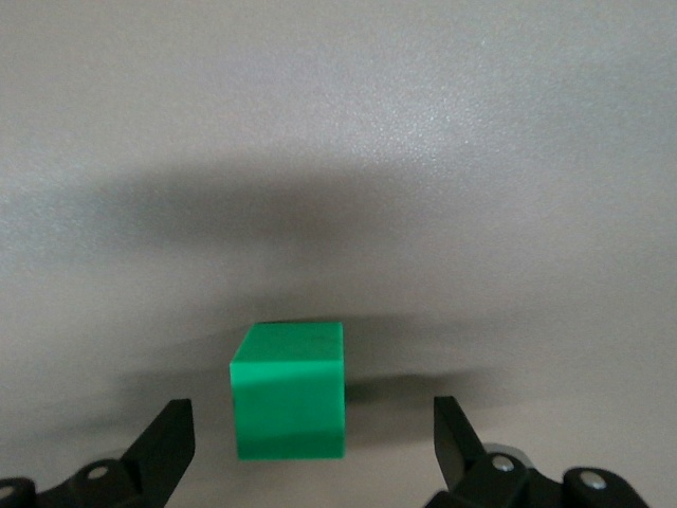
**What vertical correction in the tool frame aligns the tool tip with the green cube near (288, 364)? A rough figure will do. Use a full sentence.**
To line the gripper up with the green cube near (288, 364) in its own frame, it must move 0.03 metres up.

